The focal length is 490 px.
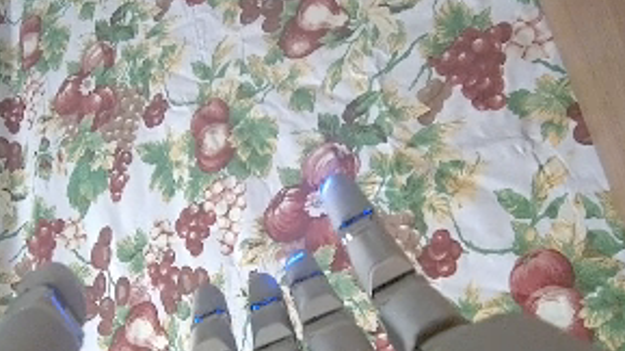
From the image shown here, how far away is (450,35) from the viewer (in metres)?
0.578

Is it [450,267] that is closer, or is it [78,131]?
[450,267]

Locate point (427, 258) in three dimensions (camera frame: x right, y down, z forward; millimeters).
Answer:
(115, 80, 501)

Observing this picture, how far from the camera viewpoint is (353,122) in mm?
578

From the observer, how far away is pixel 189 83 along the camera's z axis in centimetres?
67.2

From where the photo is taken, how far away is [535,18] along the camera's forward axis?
1.827ft

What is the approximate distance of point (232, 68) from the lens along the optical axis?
0.658 metres

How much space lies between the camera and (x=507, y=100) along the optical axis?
536 mm

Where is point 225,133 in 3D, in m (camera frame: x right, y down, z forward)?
(-0.112, -0.046, 0.627)

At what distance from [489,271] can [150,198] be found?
0.417m

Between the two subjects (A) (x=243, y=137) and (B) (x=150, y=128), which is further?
(B) (x=150, y=128)

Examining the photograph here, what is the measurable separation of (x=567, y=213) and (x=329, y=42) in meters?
0.316

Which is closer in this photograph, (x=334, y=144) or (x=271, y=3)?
(x=334, y=144)

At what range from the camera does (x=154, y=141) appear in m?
0.657

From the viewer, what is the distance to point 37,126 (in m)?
0.743

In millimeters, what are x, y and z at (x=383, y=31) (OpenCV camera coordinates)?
(78, -146, 606)

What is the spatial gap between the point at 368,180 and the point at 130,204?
31.8 cm

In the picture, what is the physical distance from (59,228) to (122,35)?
0.918 ft

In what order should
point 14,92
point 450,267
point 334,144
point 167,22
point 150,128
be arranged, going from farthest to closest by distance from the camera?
1. point 14,92
2. point 167,22
3. point 150,128
4. point 334,144
5. point 450,267

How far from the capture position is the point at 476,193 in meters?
0.511

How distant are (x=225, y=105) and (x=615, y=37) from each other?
0.409m

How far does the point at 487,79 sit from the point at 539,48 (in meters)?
0.053

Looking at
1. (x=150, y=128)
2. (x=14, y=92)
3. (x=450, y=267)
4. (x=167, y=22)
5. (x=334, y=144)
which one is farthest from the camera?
(x=14, y=92)
